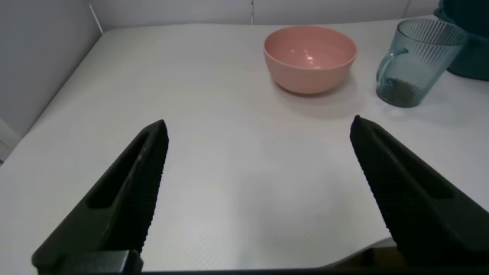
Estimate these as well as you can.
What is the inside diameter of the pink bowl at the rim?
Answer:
13.1 cm.
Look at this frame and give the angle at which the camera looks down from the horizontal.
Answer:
46 degrees.
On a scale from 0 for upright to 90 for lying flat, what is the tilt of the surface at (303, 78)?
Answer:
17 degrees.
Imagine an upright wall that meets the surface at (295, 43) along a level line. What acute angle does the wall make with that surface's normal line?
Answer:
65 degrees.
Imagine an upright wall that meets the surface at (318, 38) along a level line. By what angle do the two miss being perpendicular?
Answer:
70 degrees.
